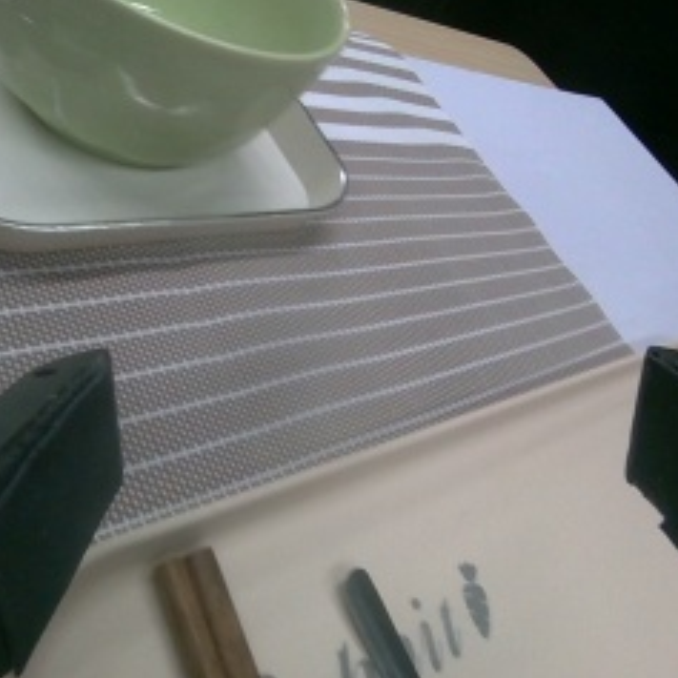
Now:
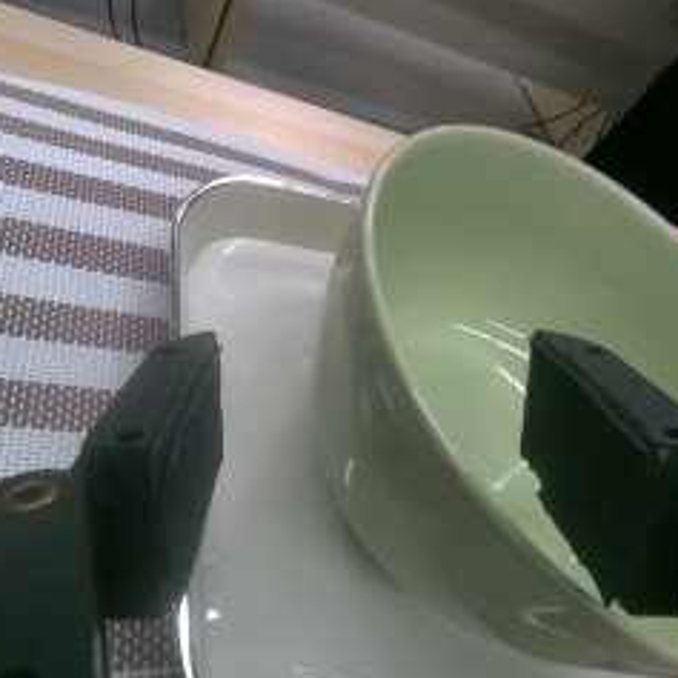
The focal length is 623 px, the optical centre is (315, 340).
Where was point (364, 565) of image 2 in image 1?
[58, 155]
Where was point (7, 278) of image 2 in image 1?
out of view
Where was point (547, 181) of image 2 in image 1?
out of view
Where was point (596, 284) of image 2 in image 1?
out of view
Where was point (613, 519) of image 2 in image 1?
on the gripper
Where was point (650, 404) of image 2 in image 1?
on the gripper
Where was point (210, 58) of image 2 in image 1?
out of view
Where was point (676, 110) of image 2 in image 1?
out of view
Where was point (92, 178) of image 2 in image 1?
out of view
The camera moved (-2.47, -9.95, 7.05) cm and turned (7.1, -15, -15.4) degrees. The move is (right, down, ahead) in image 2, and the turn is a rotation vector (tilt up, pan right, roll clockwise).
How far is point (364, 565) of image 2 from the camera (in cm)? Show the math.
Same point in image 1: (58, 155)
Lens distortion: small
Corrected for the turn = (58, 155) rotated by (-7.1, 15, 15.4) degrees = (279, 209)
Disparity in y = 209 - 565 = -356 px
Pixels from centre = 209 - 340 = -131 px
Depth = (focal length * move down - pixels from centre * move ahead) / disparity = (623 * (-9.95) - (-131) * 7.05) / (-356) = (-6198.85 - (-923.55)) / (-356) = -5275.3 / (-356) = 14.8 cm
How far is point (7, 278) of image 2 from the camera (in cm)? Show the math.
Same point in image 1: out of view, so can't triangulate
Estimated depth ≈ 14.8 cm
